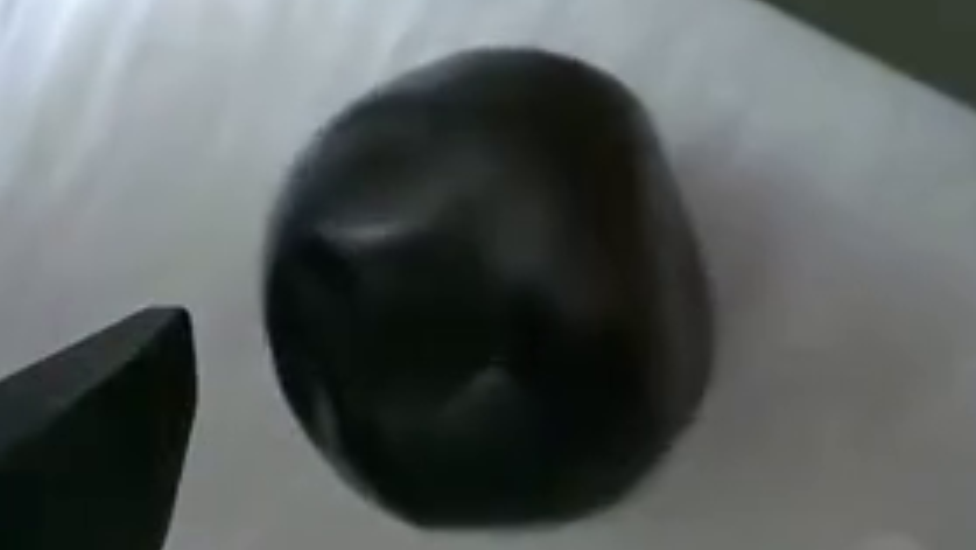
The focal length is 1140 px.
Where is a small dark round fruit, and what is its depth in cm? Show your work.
Pixel: (494, 282)
Endpoints: (409, 76), (557, 521)
Size in the image = √((557 - 409)² + (521 - 76)²) = 469 px
Physical size ≈ 5.2 cm
Distance = focal length · physical size / size in the image = 1140 · 5.2 / 469 = 12.6 cm
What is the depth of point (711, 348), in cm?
15.6
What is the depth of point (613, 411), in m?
0.116
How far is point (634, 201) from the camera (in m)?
0.124
